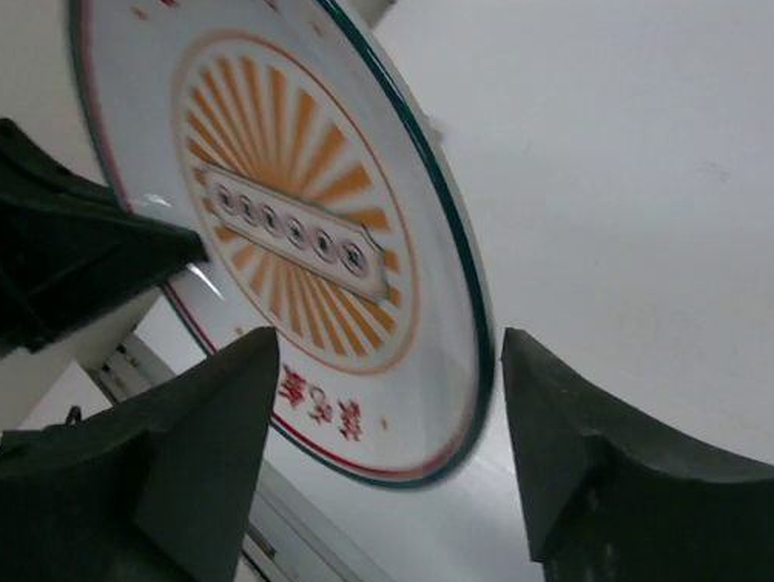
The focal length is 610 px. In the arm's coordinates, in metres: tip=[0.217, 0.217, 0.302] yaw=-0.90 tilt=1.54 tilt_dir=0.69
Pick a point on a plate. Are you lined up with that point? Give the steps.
Plate: pixel (252, 121)
Where the gripper would land if lowered straight down: (655, 570)
Offset right in the image ~ -0.032 m
Offset up in the image ~ 0.071 m
Image right, in the arm's axes = (cos(yaw), sin(yaw)) = (cos(-0.90), sin(-0.90)) = (0.622, -0.783)
Image up, in the arm's axes = (-sin(yaw), cos(yaw)) = (0.783, 0.622)
Move = offset right * image right + offset up * image up = -0.032 * (0.622, -0.783) + 0.071 * (0.783, 0.622) = (0.036, 0.069) m
New position = tip + move = (0.217, 0.217) + (0.036, 0.069) = (0.253, 0.286) m
Length of the move = sqrt(0.036**2 + 0.069**2) = 0.078 m
Lined up (within 0.02 m)? 0.078 >= 0.02, so no
